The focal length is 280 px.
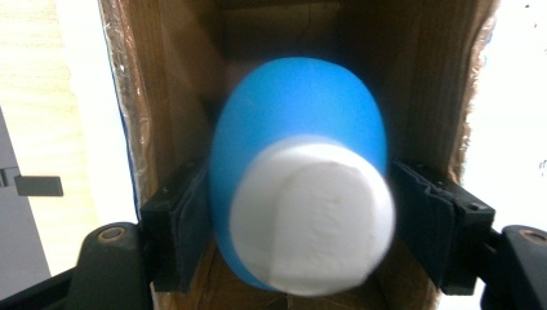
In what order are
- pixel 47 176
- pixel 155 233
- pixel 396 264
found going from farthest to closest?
pixel 47 176
pixel 396 264
pixel 155 233

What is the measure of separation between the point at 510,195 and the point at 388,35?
0.774ft

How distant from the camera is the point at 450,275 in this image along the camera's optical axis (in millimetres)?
69

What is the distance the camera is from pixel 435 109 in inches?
3.55

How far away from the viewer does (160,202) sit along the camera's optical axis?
0.219 feet

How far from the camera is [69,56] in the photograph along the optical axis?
0.239 meters

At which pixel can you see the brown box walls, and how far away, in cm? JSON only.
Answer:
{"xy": [414, 97], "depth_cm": 10.2}

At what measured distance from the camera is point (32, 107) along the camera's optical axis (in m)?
0.259

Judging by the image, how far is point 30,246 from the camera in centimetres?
30.3

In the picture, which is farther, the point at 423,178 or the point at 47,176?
the point at 47,176

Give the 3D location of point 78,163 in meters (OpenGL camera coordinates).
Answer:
(-0.192, -0.008, -0.272)

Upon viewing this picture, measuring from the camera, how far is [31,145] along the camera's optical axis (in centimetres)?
26.9

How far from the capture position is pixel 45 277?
0.315 m

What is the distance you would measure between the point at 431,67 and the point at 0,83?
34.3 cm

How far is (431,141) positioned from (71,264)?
371 millimetres

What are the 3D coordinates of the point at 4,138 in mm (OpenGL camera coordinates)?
(-261, 16, -270)

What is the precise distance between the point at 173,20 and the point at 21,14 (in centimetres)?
22.8

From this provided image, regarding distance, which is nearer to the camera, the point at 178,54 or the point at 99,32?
the point at 178,54
